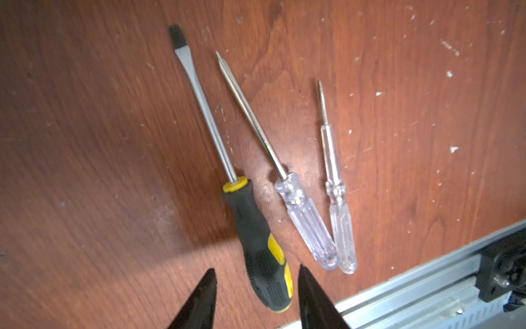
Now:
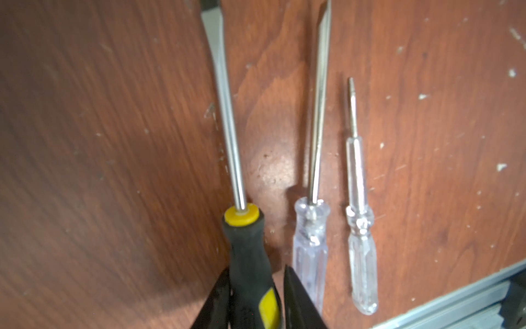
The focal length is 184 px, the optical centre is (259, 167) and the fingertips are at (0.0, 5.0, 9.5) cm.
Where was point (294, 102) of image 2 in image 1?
[280, 100]
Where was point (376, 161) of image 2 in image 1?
[347, 144]
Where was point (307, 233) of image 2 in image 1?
[289, 201]
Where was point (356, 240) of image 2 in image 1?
[334, 208]
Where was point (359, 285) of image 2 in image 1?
[340, 247]
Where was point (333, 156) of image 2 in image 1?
[312, 140]
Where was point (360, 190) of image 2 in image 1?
[334, 166]
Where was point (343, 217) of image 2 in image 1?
[324, 190]
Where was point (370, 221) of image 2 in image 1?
[343, 189]
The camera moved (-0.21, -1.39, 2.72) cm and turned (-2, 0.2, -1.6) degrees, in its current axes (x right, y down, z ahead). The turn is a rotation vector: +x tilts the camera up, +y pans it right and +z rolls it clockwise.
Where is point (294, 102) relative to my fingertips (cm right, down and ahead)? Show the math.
In image 1: (280, 100)
Lens distortion: small, but non-square pixels can throw off triangulation
Estimated depth ≈ 7.6 cm
Right of the camera ≈ 1.4 cm
Down from the camera ≈ -2.5 cm
From the fingertips = (right, down, depth) - fingertips = (1.4, -2.5, 7.6) - (0.0, 5.0, 9.5) = (1.4, -7.5, -1.9) cm
Would closing now pinch that exact spot? no
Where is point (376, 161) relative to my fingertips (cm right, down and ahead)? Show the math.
In image 1: (347, 144)
Lens distortion: small
With the camera's turn undone = (347, 144) rotated by (2, -0.2, 1.6) degrees = (347, 140)
Disparity in x = 347 - 376 = -29 px
Pixels from centre = 347 - 259 = 88 px
Depth = (focal length × move right - pixels from centre × move ahead) / disparity = (184 × (-0.21) - 88 × 2.72) / (-29) = (-38.64 - 239.36) / (-29) = -278 / (-29) = 9.6 cm
Right of the camera = (x - centre x) × depth / focal length = (376 - 259) × 9.6 / 184 = 6.1 cm
Down from the camera = (y - centre y) × depth / focal length = (161 - 167) × 9.6 / 184 = -0.3 cm
From the fingertips = (right, down, depth) - fingertips = (6.1, -0.3, 9.6) - (0.0, 5.0, 9.5) = (6.1, -5.3, 0.1) cm
Would closing now pinch that exact spot? no
